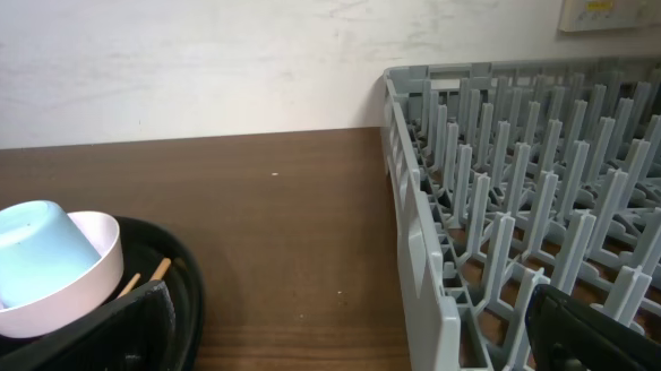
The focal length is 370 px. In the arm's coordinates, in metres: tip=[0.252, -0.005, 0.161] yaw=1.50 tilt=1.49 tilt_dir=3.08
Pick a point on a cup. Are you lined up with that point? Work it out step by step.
Cup: at (42, 253)
Where the gripper would land if it went straight down: below the image
Offset right in the image ≈ -0.244 m
Offset up in the image ≈ 0.145 m
Image right, in the arm's axes = (cos(yaw), sin(yaw)) = (cos(1.50), sin(1.50)) = (0.071, 0.997)
Image up, in the arm's axes = (-sin(yaw), cos(yaw)) = (-0.997, 0.071)
Move = offset right × image right + offset up × image up = -0.244 × (0.071, 0.997) + 0.145 × (-0.997, 0.071) = (-0.162, -0.233) m
Target = tip + move = (0.252, -0.005) + (-0.162, -0.233) = (0.090, -0.238) m
Length of the move = √((-0.162)² + (-0.233)²) = 0.284 m
Lined up (within 0.02 m)? 0.284 ≥ 0.02, so no
